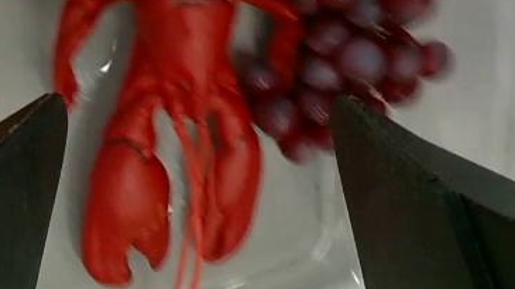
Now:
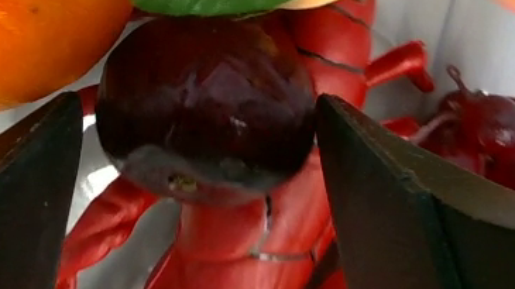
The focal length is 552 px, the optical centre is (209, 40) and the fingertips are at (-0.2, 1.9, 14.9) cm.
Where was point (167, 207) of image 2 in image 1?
[121, 11]
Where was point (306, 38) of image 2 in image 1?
out of view
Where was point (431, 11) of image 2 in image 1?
out of view
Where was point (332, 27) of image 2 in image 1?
out of view
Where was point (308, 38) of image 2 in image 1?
out of view
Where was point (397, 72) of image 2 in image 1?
out of view
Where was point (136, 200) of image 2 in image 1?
out of view
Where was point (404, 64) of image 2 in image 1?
out of view
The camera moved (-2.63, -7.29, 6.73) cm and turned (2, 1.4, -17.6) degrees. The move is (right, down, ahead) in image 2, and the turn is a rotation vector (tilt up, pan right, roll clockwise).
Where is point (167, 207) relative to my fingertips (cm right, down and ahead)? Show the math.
Match in image 1: (121, 11)
Lens distortion: small
Without the rotation = (121, 11) rotated by (-2, -1.4, 17.6) degrees = (118, 3)
Shift in y = 3 - 207 = -204 px
Pixels from centre = 3 - 40 = -37 px
Depth = (focal length * move down - pixels from centre * move ahead) / shift = (552 * (-7.29) - (-37) * 6.73) / (-204) = (-4024.08 - (-249.01)) / (-204) = -3775.07 / (-204) = 18.5 cm
Right of the camera = (x - centre x) * depth / focal length = (167 - 209) * 18.5 / 552 = -1.4 cm
Down from the camera = (y - centre y) * depth / focal length = (207 - 40) * 18.5 / 552 = 5.6 cm
Offset = (right, down, depth) - fingertips = (-1.4, 5.6, 18.5) - (-0.2, 1.9, 14.9) = (-1.2, 3.7, 3.6) cm
Would closing now pinch that exact spot? no
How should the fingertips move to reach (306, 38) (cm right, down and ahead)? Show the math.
Match in image 1: out of view, so can't triangulate
Estimated depth ≈ 15.4 cm
Right of the camera = (x - centre x) * depth / focal length = (306 - 209) * 15.4 / 552 = 2.7 cm
Down from the camera = (y - centre y) * depth / focal length = (38 - 40) * 15.4 / 552 = -0.1 cm
Offset = (right, down, depth) - fingertips = (2.7, -0.1, 15.4) - (-0.2, 1.9, 14.9) = (2.9, -2.0, 0.5) cm
Would closing now pinch that exact spot? no
